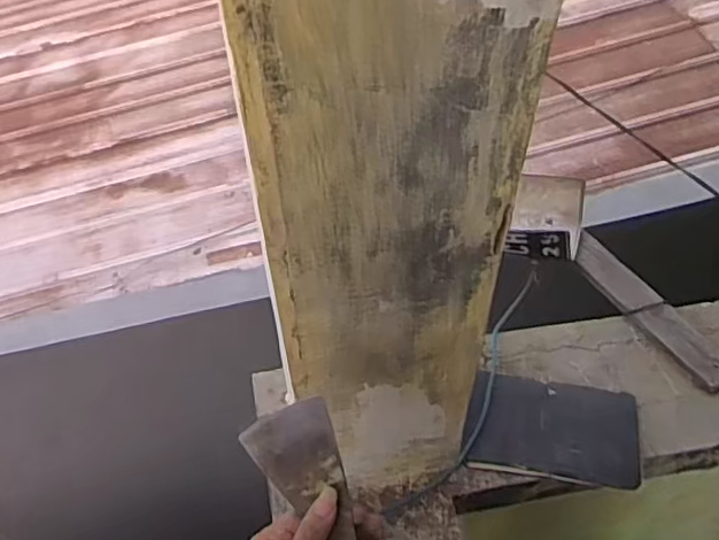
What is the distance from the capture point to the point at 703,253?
188.0 centimetres

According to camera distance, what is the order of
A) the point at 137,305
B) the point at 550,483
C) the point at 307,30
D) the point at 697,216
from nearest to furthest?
the point at 307,30
the point at 550,483
the point at 697,216
the point at 137,305

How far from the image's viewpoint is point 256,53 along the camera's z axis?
0.375 m

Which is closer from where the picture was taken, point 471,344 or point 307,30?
point 307,30

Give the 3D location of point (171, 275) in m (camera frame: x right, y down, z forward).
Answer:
(-0.733, 0.020, 2.629)

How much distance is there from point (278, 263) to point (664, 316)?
0.741m

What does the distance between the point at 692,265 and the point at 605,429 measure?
1195 millimetres

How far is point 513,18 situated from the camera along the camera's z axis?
15.59 inches

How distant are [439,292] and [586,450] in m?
0.450

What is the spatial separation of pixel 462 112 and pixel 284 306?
22.0cm

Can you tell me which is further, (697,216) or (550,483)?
(697,216)

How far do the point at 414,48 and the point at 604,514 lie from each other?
3.691ft

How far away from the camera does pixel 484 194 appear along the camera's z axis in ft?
1.669

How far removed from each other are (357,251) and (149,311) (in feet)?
7.259

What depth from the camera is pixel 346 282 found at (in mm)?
553

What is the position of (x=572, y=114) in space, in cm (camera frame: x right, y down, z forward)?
(87.8, -64.2, 277.8)

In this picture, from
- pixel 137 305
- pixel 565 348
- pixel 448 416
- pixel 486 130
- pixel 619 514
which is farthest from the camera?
pixel 137 305

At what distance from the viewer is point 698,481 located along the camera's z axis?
3.957 ft

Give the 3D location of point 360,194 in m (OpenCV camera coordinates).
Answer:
(0.000, -0.054, 0.480)

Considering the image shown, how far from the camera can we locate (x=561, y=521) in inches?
50.61

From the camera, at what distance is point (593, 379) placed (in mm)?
965

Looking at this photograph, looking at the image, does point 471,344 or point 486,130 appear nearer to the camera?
point 486,130

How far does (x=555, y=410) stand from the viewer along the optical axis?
0.933 meters
